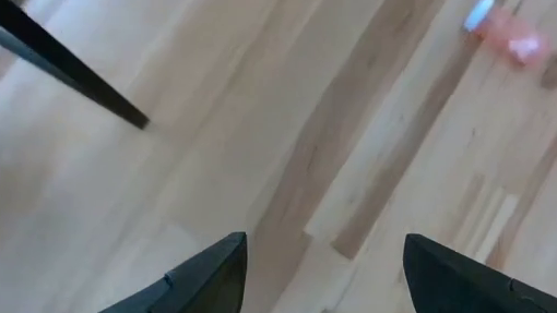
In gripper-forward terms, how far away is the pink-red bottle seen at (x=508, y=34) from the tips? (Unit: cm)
approx. 22.3 centimeters
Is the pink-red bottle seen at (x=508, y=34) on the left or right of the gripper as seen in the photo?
right
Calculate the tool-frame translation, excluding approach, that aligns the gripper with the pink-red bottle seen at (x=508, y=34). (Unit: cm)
right by 16.2 centimeters / up by 7.8 centimeters
